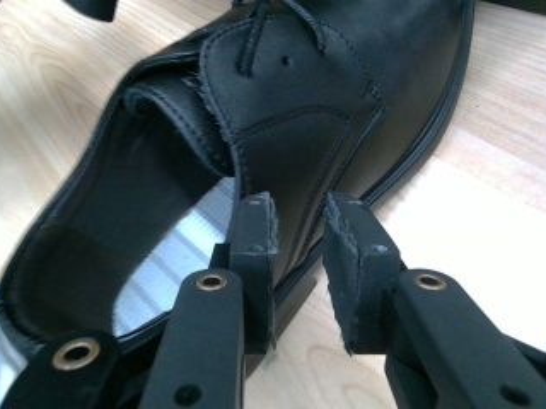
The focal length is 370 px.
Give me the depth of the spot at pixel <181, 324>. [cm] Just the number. 6.0
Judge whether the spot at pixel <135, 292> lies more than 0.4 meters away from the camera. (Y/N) N.
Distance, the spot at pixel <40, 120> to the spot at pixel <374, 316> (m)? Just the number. 0.330
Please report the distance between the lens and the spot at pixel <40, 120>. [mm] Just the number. 307
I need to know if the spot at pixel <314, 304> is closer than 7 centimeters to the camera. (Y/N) N.
